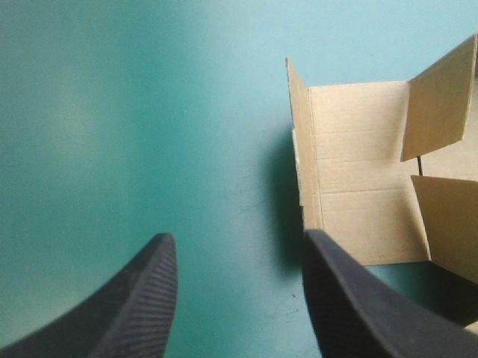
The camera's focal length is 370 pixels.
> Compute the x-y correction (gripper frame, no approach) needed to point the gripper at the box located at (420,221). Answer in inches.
To center the box located at (420,221) on the tool axis, the gripper moves 6.9 in right and 4.3 in down.
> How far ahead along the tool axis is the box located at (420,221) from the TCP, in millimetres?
For the fingertips to be even with the box located at (420,221), the arm must advance 209 mm.
